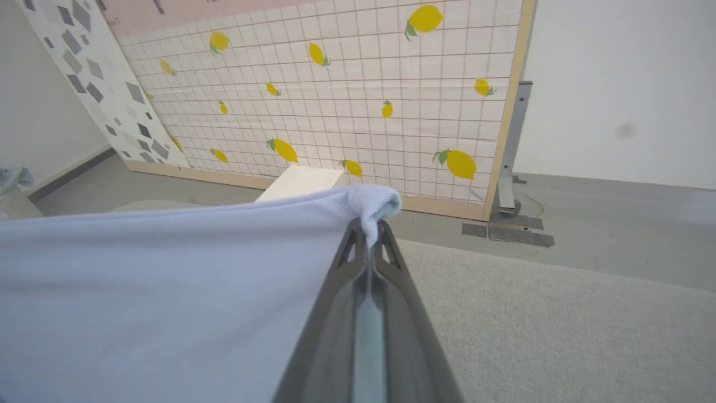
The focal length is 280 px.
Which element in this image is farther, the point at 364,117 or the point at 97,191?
the point at 97,191

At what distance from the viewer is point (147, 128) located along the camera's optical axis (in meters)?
1.168

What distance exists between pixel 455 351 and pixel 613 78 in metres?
0.802

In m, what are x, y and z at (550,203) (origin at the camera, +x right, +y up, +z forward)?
(0.594, -0.006, 0.860)

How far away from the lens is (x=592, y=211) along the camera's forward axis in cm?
81.2

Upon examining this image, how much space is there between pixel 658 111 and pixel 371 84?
722 mm

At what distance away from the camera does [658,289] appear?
0.932 feet

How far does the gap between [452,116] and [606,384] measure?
0.592 meters

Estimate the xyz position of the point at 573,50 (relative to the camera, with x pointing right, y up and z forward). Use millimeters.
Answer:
(515, 364, 653)

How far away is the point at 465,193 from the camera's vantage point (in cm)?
81.3

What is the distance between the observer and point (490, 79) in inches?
23.81

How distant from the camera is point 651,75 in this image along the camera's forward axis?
0.625 metres

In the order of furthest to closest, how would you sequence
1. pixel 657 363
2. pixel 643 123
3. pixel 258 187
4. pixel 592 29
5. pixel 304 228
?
pixel 258 187
pixel 643 123
pixel 592 29
pixel 657 363
pixel 304 228

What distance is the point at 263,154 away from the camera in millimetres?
1022

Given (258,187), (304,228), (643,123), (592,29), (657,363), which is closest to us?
(304,228)

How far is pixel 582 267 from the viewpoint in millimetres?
671

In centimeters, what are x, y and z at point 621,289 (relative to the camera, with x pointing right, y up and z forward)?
(27.8, -9.3, 28.8)

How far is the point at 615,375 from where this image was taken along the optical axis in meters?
0.220

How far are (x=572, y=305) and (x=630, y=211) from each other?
30.32 inches

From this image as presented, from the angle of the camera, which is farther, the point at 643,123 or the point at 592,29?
the point at 643,123

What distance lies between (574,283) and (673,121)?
723 millimetres

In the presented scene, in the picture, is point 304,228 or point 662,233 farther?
point 662,233

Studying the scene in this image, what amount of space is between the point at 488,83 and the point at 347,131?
0.392m
